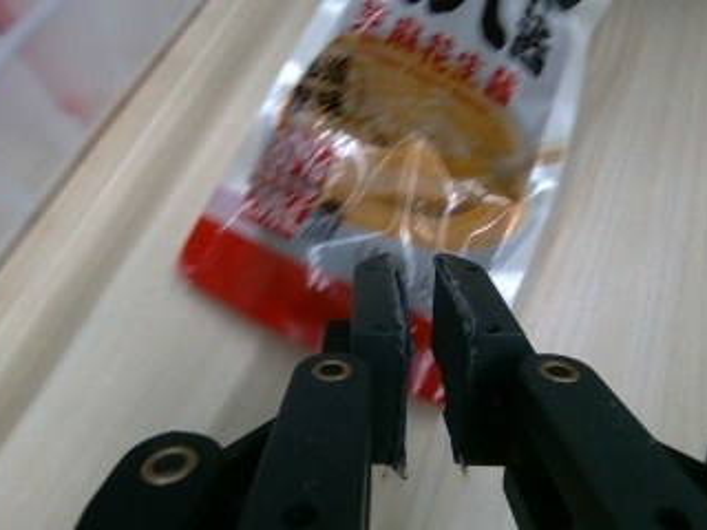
Does the point at (451, 126) sit beyond the 20 cm mark from the camera? Return a boolean.
False
What depth does the camera see the point at (237, 259) at? No need to be exact. Use a full sentence.
The depth at the point at (237, 259) is 14 cm.
How far would I have to move to get from the point at (51, 184) to the point at (515, 129) in a straight line? No need to be exact. Use a full sentence.
The vector from the point at (51, 184) to the point at (515, 129) has a length of 14 cm.
What's the range from the camera to the point at (20, 460)? No need to be exact. Use a full sentence.
The point at (20, 460) is at a depth of 13 cm.
I'm wondering how far the point at (20, 460) is from the point at (451, 126). No need to be exact. Use a full sentence.
The distance separating the point at (451, 126) and the point at (20, 460) is roughly 14 cm.
